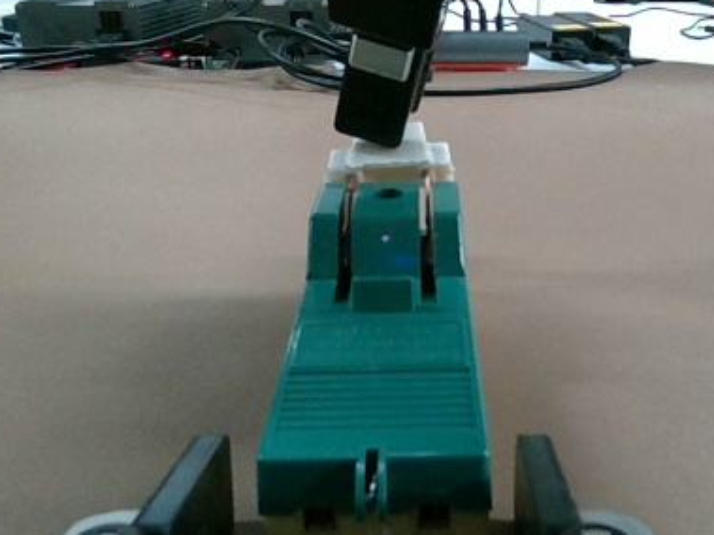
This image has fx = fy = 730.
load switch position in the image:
[375, 404]
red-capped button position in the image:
No red-capped button visible
